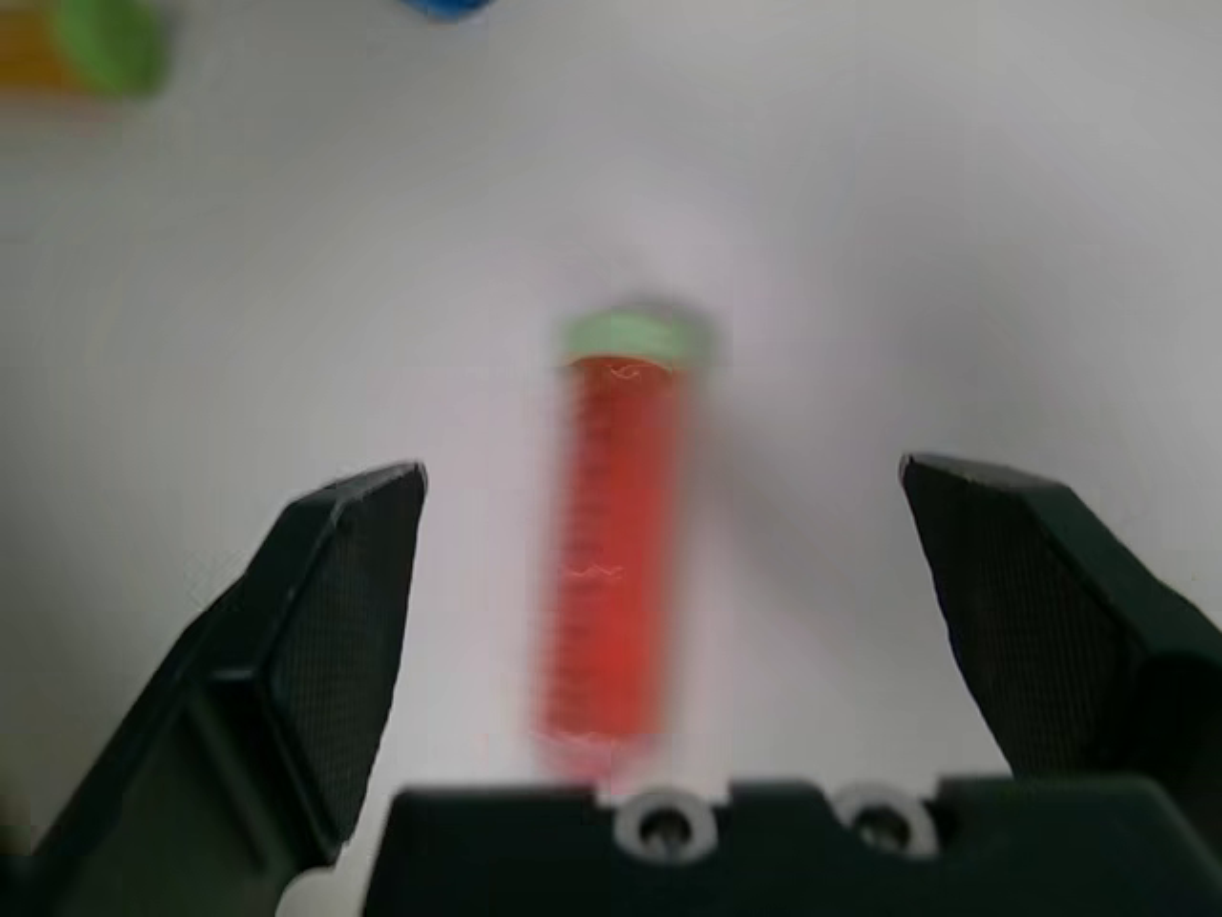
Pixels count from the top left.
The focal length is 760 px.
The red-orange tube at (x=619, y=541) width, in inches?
About 1.0 in, judging by the image.
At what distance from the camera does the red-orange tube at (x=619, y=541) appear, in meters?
0.177 m from the camera.
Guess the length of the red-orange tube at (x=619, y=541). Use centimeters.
close to 10.9 cm
